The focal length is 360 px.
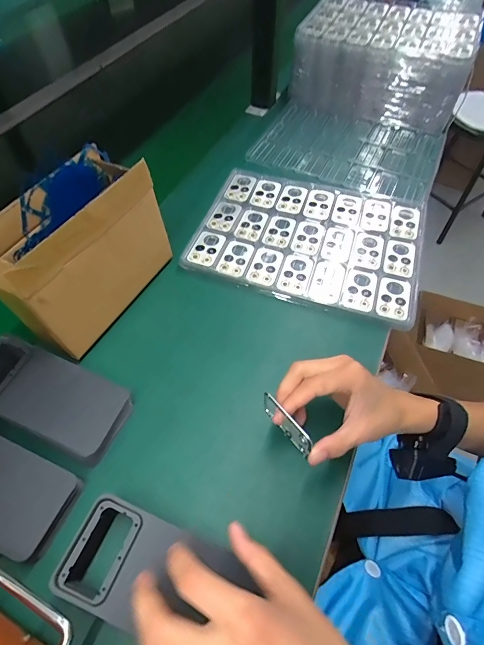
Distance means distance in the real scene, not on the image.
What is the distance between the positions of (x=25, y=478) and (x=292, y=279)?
371 millimetres

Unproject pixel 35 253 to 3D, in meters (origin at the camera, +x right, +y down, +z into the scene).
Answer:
(-0.180, -0.060, 0.314)

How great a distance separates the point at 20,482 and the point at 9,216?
0.26 m

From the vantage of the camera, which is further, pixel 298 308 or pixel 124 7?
pixel 124 7

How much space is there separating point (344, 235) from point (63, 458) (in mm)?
456

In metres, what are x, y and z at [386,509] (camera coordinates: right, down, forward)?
(0.190, 0.246, 0.473)

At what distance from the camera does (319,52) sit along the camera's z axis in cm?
63.7

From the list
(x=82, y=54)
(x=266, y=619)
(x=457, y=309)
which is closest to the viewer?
(x=266, y=619)

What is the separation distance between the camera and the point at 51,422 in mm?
359

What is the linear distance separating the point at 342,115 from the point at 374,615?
2.588 ft

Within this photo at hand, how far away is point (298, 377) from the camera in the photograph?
0.33 m

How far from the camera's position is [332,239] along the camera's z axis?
1.718 ft

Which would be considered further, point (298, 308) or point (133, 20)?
point (133, 20)

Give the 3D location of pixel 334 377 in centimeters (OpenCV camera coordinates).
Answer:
(8.3, 4.9, 32.1)

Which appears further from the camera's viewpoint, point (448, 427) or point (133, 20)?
point (133, 20)

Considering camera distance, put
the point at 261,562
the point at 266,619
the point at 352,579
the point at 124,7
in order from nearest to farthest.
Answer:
the point at 266,619 < the point at 261,562 < the point at 352,579 < the point at 124,7

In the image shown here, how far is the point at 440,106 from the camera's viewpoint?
677mm

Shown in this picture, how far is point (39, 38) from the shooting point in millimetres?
1664

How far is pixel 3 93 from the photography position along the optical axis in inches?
43.80

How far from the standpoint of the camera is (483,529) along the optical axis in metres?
0.30

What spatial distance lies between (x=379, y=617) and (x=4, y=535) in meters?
0.40

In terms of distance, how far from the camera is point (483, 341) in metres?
1.19

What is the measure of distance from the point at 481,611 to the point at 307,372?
0.704ft
